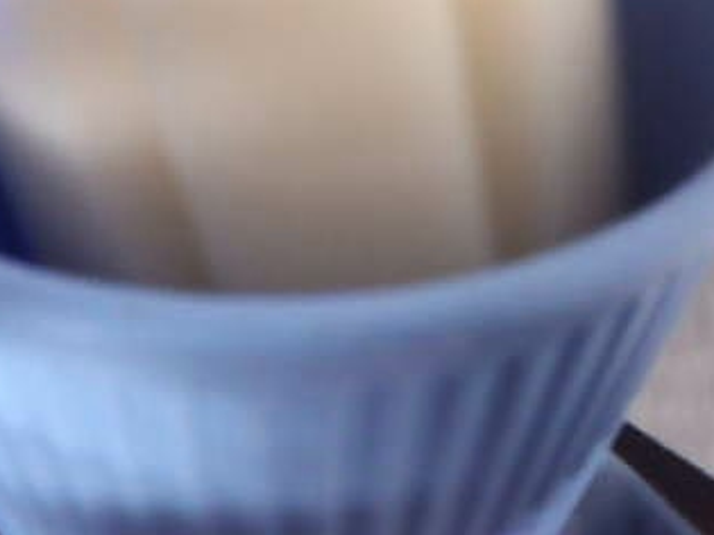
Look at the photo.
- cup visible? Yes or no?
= Yes
